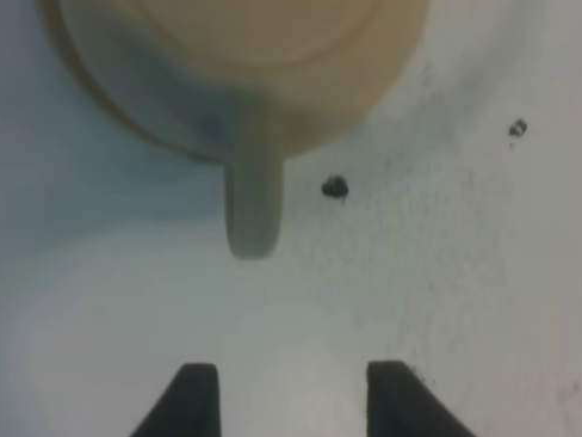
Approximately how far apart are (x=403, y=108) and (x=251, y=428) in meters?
0.111

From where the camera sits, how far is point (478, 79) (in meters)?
0.231

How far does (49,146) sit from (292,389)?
0.347 feet

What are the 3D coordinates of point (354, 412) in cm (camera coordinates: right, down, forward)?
(2.0, 6.2, 23.6)

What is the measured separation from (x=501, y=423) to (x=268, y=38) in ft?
0.513

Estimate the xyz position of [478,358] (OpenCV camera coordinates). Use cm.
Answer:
(6.1, 4.6, 24.2)

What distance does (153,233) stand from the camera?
0.715 ft

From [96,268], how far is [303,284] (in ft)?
0.209

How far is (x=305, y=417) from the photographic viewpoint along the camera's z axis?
0.766ft

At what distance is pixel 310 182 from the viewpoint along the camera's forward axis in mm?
225

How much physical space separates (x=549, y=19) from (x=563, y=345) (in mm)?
106

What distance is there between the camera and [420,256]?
0.234 m

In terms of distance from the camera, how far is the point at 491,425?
0.246 m

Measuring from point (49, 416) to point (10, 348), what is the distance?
24 millimetres

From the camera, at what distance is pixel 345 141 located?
0.225m

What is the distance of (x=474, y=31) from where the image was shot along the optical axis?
0.228 m

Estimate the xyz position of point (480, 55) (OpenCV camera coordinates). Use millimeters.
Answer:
(59, -51, 230)

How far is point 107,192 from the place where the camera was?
8.43 inches
